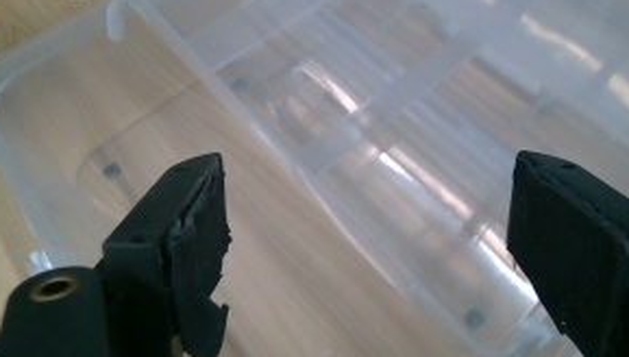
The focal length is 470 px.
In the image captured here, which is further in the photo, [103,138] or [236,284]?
[103,138]

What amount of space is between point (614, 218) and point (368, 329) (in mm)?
236

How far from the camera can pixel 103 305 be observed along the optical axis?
0.062 metres

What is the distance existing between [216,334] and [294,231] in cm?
23.8

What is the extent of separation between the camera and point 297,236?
32.3 cm

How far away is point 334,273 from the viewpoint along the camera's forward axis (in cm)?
30.8

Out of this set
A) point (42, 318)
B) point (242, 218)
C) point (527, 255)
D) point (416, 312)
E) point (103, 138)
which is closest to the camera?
point (42, 318)

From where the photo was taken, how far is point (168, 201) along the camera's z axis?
0.080 metres

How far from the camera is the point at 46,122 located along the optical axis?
1.283 ft

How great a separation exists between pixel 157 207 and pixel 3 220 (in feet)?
1.120

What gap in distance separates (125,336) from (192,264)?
1.4 centimetres

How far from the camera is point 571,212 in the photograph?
0.253 feet

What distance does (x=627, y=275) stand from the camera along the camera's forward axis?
0.066 meters

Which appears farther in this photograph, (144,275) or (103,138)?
(103,138)

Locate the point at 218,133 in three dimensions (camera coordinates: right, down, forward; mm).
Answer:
(-74, -35, 370)

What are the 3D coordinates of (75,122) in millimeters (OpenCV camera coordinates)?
(-195, -46, 388)

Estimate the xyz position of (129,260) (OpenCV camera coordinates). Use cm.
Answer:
(-2.6, 1.1, 6.8)

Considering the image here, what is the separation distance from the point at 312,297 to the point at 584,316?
23.6cm

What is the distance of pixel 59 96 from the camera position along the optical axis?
1.320 ft

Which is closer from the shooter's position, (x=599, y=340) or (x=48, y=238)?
(x=599, y=340)

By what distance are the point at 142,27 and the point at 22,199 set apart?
24.3cm

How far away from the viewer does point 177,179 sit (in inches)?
3.44

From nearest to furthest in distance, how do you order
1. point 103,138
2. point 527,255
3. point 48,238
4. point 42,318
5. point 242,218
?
point 42,318
point 527,255
point 48,238
point 242,218
point 103,138
